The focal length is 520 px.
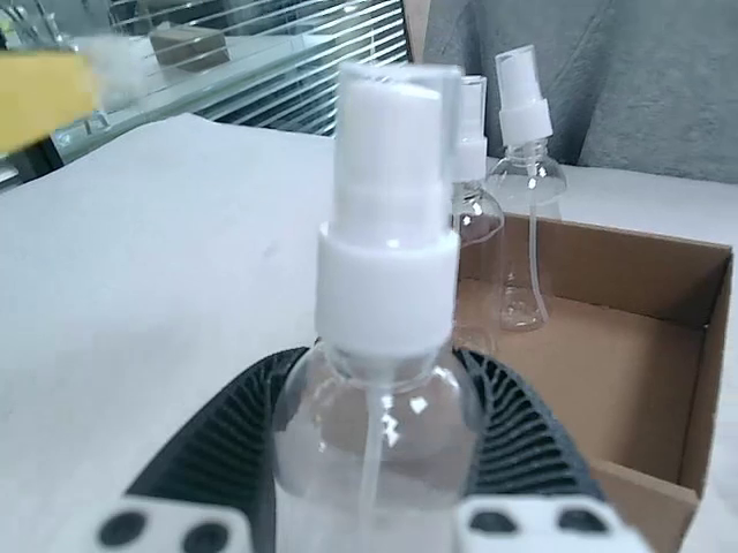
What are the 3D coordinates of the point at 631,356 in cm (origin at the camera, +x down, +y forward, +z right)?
(4.7, 30.8, 14.9)

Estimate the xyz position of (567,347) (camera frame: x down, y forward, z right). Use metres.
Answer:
(0.043, 0.316, 0.115)

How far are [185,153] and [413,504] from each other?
24.29 inches

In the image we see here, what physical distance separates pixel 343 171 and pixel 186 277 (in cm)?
36.4

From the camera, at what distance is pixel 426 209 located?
88 mm

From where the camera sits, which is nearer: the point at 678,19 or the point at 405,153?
the point at 405,153

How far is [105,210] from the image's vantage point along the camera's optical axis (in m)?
0.53

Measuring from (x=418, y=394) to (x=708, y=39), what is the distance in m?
0.38

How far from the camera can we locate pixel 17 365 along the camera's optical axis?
36.0 cm

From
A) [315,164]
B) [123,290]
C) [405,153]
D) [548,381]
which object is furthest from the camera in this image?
[315,164]

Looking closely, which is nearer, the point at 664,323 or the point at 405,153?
the point at 405,153

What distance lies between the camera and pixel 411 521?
10.5 centimetres

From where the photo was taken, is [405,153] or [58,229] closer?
[405,153]

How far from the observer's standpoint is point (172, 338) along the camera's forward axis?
36.6 centimetres

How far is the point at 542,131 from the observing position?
27.4cm

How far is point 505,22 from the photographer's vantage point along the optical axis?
43.6 centimetres

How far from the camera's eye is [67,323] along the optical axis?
1.281ft

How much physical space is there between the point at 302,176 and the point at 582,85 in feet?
0.94

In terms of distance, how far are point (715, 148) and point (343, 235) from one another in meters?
0.41

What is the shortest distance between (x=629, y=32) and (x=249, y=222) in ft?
1.12

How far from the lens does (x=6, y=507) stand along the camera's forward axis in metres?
0.27

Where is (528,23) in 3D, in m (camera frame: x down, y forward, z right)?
(-0.205, 0.422, 0.122)

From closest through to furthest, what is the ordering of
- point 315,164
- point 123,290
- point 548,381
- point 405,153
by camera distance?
point 405,153 → point 548,381 → point 123,290 → point 315,164
